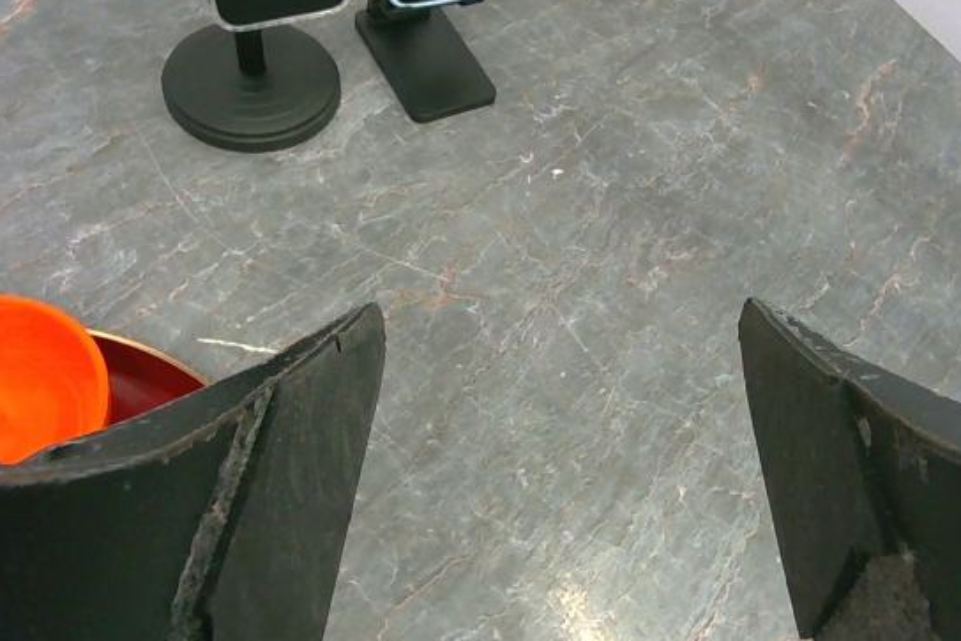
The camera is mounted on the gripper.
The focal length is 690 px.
Among the stand at (431,71) and the orange bowl at (52,377), the end effector's fingertips are closer to the orange bowl.
To bring the tool in line with the round-based holder at (235,98), nudge it left.
The round-based holder at (235,98) is at a depth of 45.0 centimeters.
